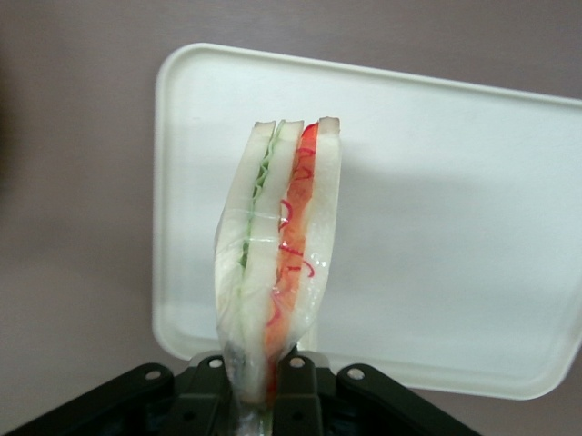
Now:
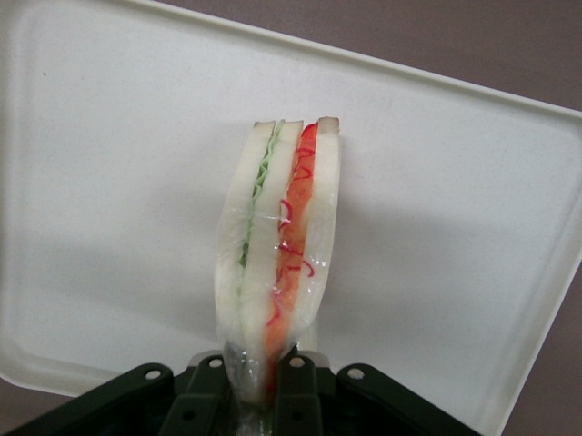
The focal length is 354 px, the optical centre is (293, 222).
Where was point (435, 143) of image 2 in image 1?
[515, 143]
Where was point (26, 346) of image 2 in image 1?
[189, 328]
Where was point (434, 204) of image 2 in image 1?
[514, 192]
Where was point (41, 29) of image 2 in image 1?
[198, 84]
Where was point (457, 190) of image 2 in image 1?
[534, 178]
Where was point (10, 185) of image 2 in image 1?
[175, 206]
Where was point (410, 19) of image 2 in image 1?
[495, 44]
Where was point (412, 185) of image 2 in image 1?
[496, 178]
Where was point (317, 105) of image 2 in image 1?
[419, 122]
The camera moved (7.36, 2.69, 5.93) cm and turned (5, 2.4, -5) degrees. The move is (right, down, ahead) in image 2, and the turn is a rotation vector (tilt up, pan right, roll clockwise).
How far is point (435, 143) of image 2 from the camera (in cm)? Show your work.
Same point in image 1: (515, 143)
Lens distortion: small
With the camera's turn undone = (515, 143) rotated by (-5, -2.4, 5) degrees = (497, 195)
Shift in x = 497 - 435 = 62 px
Pixels from centre = 497 - 293 = 204 px
Depth = (focal length · move right - pixels from centre · move ahead) / shift = (354 · 7.36 - 204 · 5.93) / 62 = (2605.44 - 1209.72) / 62 = 1395.72 / 62 = 22.5 cm
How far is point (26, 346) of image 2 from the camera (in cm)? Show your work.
Same point in image 1: (189, 328)
Lens distortion: small
With the camera's turn undone = (189, 328) rotated by (-5, -2.4, 5) degrees = (159, 354)
Shift in x = 159 - 26 = 133 px
Pixels from centre = 159 - 293 = -134 px
Depth = (focal length · move right - pixels from centre · move ahead) / shift = (354 · 7.36 - (-134) · 5.93) / 133 = (2605.44 - (-794.62)) / 133 = 3400.06 / 133 = 25.6 cm
